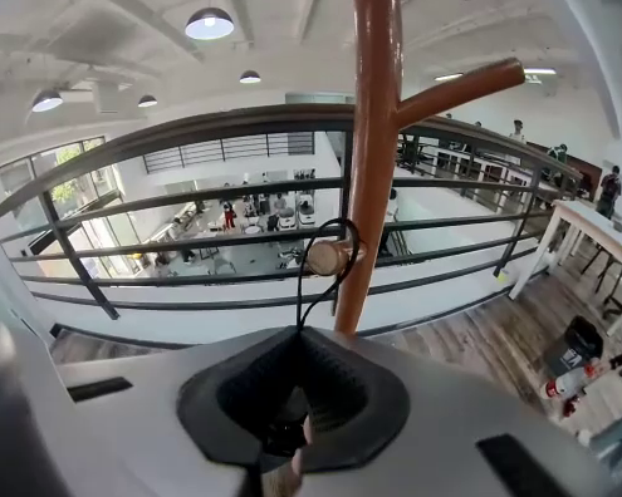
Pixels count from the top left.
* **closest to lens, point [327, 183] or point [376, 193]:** Point [376, 193].
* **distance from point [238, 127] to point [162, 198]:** 37.0 centimeters.
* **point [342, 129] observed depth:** 49.6 centimeters.
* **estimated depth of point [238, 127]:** 43.6 centimeters.
